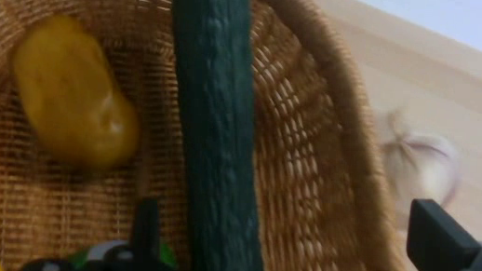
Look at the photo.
Question: If I'm looking through this camera, how far away is the basket at (328,123)?
(a) 5.8 inches
(b) 11.4 inches
Answer: b

Question: Measure longest side of the yellow potato-like vegetable at (75,103).
(a) 4.9 inches
(b) 3.4 inches
Answer: b

Question: What's the camera depth reading for the long dark green cucumber at (214,76)?
(a) 10.1 inches
(b) 14.8 inches
Answer: a

Question: Looking at the picture, what's the actual width of the yellow potato-like vegetable at (75,103)?
(a) 3.3 inches
(b) 2.0 inches
Answer: b

Question: Give the depth of the garlic at (424,160) relative to the camera.
(a) 48.6 inches
(b) 24.1 inches
(c) 12.0 inches
(d) 98.0 inches
Answer: c

Question: What's the range from the camera to the yellow potato-like vegetable at (75,103)?
(a) 11.1 inches
(b) 6.1 inches
(c) 36.8 inches
(d) 20.2 inches
Answer: a

